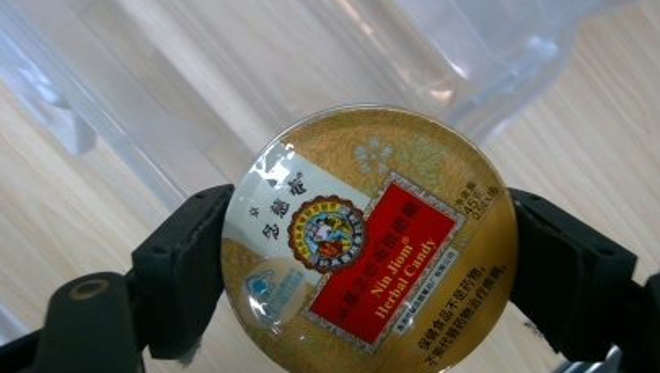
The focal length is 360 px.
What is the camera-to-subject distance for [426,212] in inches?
2.72

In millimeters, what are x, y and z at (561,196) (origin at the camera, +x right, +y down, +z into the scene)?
(173, 7, 263)

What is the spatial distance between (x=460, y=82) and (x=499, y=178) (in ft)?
0.681

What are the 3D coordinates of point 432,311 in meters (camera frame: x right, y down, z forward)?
(0.021, 0.026, 0.072)

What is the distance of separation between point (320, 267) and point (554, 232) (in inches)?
1.85

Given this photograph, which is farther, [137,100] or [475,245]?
[137,100]

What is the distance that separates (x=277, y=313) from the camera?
0.238 feet

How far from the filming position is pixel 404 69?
0.250 meters

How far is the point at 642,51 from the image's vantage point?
262 millimetres

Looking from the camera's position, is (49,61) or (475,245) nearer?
(475,245)

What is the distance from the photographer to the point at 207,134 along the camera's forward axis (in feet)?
0.795

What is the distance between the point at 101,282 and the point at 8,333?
26.4cm

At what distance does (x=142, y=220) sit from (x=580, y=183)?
31.8 centimetres

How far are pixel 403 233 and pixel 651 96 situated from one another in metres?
0.309

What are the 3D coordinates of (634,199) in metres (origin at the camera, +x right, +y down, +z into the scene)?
(0.232, 0.010, 0.267)

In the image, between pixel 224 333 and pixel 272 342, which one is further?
pixel 224 333

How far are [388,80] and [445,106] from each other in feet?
0.148

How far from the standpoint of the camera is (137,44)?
23.7 centimetres

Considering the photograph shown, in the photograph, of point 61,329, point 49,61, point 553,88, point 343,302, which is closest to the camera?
point 61,329

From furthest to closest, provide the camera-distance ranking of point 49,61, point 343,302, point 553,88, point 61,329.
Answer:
point 553,88 > point 49,61 > point 343,302 > point 61,329

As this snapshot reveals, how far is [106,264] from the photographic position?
241mm

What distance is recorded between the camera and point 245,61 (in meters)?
0.242

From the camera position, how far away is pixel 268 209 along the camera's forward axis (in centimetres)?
6.9
